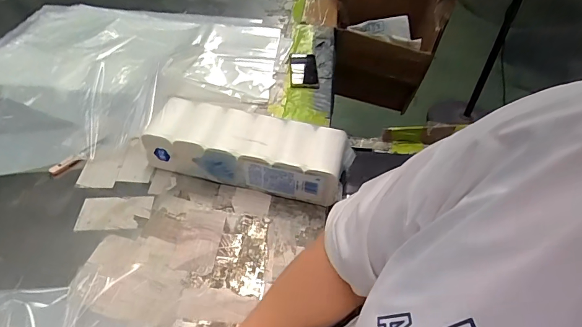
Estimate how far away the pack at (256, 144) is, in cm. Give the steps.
Edges: (142, 133), (340, 171)
Actual size ≈ 40.9 cm
Apparent size = √((340 - 142)² + (171 - 133)²) = 202 px
Focal length ≈ 380 px
Depth = focal length × actual size / apparent size = 380 × 40.9 / 202 = 76.9 cm
